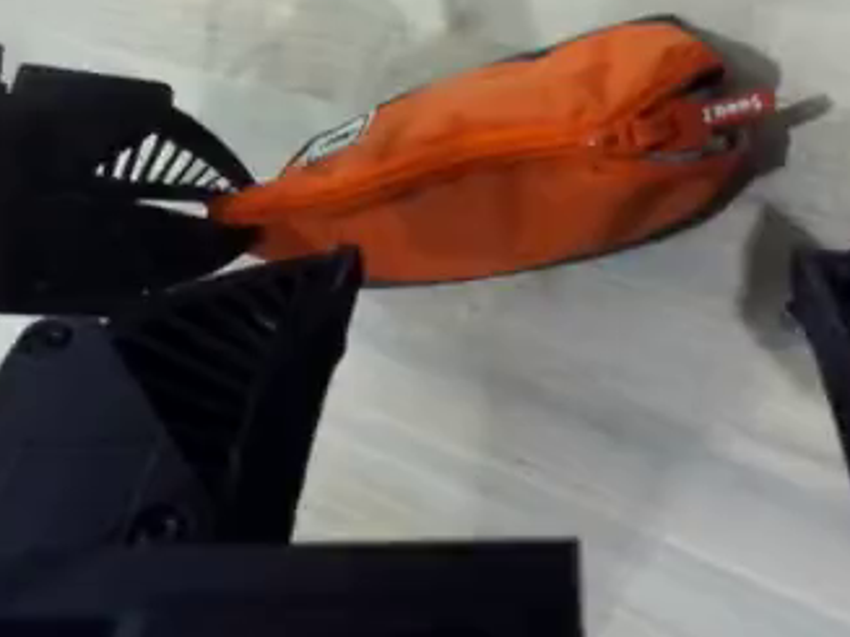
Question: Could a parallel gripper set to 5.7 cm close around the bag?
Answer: No

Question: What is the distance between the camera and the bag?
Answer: Approx. 33.4 cm

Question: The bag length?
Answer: Approx. 21.5 cm

